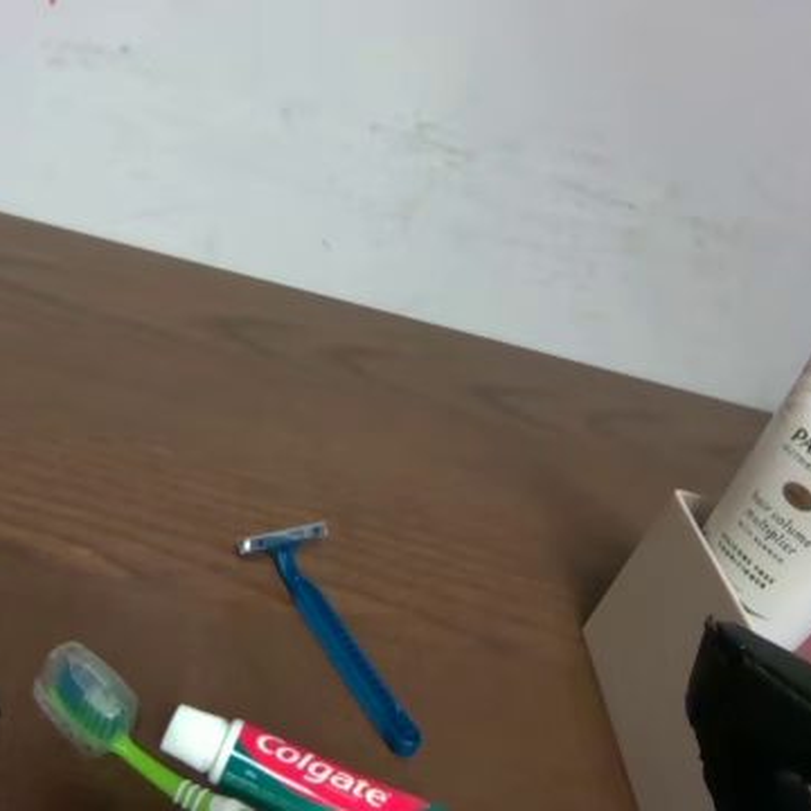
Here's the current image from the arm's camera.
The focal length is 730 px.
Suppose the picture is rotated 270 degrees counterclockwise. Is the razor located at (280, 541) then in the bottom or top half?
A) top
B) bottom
A)
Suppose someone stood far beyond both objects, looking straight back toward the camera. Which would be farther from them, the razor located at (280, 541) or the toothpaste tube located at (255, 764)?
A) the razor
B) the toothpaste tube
B)
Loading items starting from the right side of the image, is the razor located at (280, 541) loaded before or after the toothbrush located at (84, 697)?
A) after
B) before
B)
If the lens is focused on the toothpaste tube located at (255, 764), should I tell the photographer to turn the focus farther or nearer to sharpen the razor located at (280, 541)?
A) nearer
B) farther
B)
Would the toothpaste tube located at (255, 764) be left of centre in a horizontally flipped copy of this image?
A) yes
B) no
B)
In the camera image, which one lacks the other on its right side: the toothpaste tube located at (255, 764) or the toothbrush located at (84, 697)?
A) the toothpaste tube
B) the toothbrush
A)
